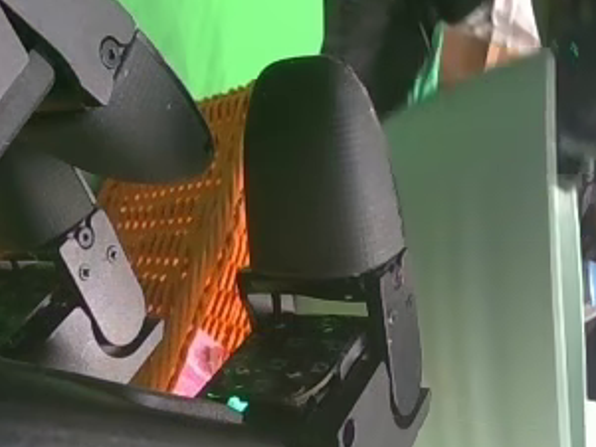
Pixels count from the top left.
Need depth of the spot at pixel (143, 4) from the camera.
About 43.3 centimetres.
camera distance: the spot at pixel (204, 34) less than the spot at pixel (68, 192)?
Nope.
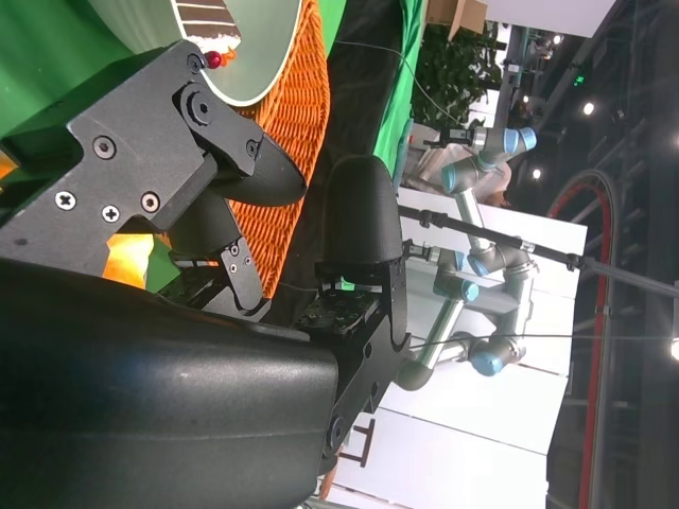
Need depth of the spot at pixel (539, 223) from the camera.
About 195.9 centimetres.
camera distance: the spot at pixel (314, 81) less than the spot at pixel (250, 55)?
Nope.
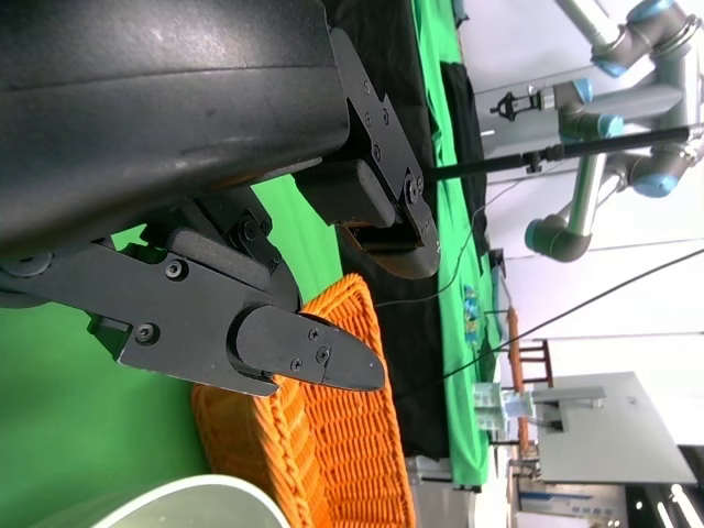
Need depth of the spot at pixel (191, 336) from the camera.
About 8.5 centimetres.
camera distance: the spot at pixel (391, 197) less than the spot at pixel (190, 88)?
Nope.
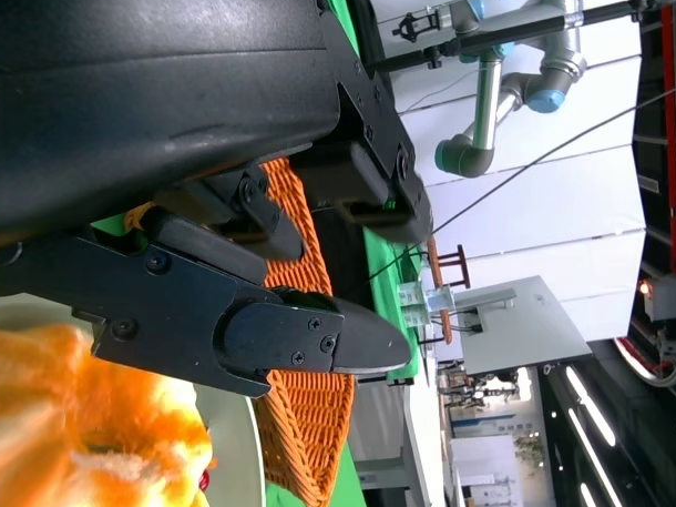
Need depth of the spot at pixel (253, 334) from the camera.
About 9.8 centimetres.
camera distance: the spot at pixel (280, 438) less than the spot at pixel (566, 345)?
Yep.
